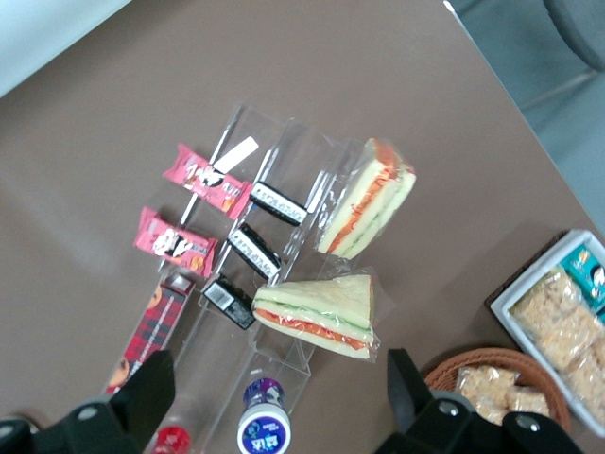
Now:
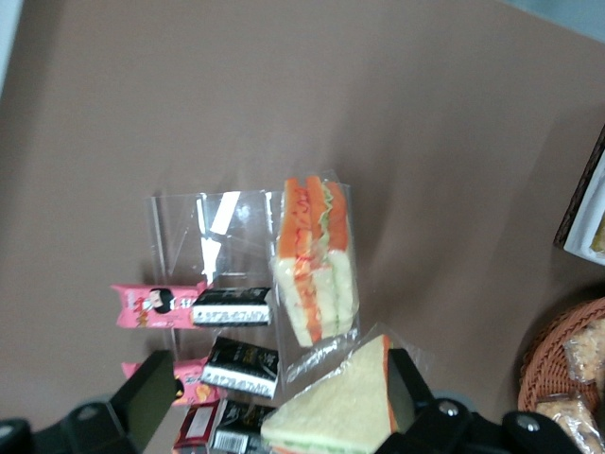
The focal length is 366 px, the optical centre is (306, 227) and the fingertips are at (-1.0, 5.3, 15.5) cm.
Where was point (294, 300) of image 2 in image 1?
[355, 200]
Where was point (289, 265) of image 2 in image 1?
[380, 168]
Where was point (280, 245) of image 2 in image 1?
[376, 157]
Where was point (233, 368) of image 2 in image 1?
[255, 242]
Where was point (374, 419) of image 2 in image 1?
[359, 305]
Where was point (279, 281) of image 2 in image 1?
[362, 178]
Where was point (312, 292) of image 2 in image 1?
[370, 201]
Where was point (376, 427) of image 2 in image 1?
[359, 308]
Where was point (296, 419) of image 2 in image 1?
[294, 290]
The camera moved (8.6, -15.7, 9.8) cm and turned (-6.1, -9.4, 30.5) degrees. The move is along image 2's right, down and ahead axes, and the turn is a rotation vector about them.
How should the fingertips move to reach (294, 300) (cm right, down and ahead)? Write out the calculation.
In image 1: (355, 200)
Lens distortion: small
With the camera's turn undone = (355, 200) rotated by (6.1, 9.4, -30.5) degrees = (384, 122)
Parallax in y = 122 − 300 = -178 px
Pixels from centre = 122 − 227 = -105 px
Depth = (focal length × move down − pixels from centre × move ahead) / parallax = (366 × (-15.7) − (-105) × 9.8) / (-178) = (-5746.2 − (-1029)) / (-178) = -4717.2 / (-178) = 26.5 cm
Right of the camera = (x − centre x) × depth / focal length = (294 − 306) × 26.5 / 366 = -0.9 cm
Down from the camera = (y − centre y) × depth / focal length = (300 − 227) × 26.5 / 366 = 5.3 cm
Offset = (right, down, depth) − fingertips = (-0.9, 5.3, 26.5) − (-1.0, 5.3, 15.5) = (0.1, 0.0, 11.0) cm
If I closed now, would that point be between the fingertips? no
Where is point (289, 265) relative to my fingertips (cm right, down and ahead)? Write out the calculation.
In image 1: (380, 168)
Lens distortion: small
With the camera's turn undone = (380, 168) rotated by (6.1, 9.4, -30.5) degrees = (391, 78)
Parallax in y = 78 − 265 = -187 px
Pixels from centre = 78 − 227 = -149 px
Depth = (focal length × move down − pixels from centre × move ahead) / parallax = (366 × (-15.7) − (-149) × 9.8) / (-187) = (-5746.2 − (-1460.2)) / (-187) = -4286 / (-187) = 22.9 cm
Right of the camera = (x − centre x) × depth / focal length = (289 − 306) × 22.9 / 366 = -1.1 cm
Down from the camera = (y − centre y) × depth / focal length = (265 − 227) × 22.9 / 366 = 2.4 cm
Offset = (right, down, depth) − fingertips = (-1.1, 2.4, 22.9) − (-1.0, 5.3, 15.5) = (-0.1, -2.9, 7.4) cm
If I closed now, would that point be between the fingertips? no
